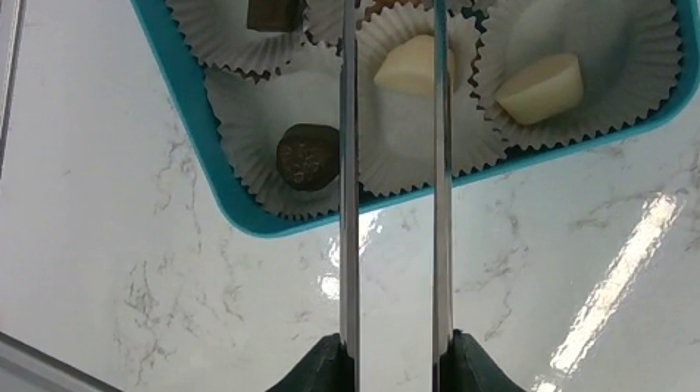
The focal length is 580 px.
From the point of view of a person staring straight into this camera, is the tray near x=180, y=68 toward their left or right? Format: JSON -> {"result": "right"}
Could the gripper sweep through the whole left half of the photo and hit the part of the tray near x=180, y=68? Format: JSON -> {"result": "yes"}
